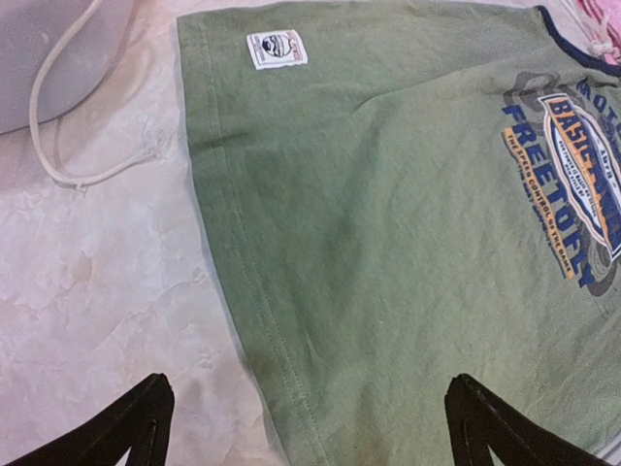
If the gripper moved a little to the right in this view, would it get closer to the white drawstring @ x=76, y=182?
no
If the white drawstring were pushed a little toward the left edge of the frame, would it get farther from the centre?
yes
